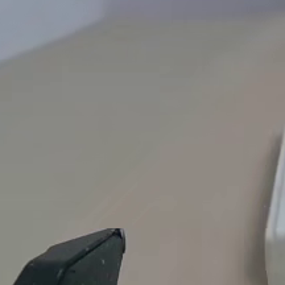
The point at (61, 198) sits 347 mm from the camera.
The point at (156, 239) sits 276 mm from the camera.
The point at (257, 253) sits 245 mm from the camera.
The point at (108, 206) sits 323 mm from the camera.
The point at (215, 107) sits 451 mm from the camera.
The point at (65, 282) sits 76 mm from the camera.
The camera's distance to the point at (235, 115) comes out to 425 mm.
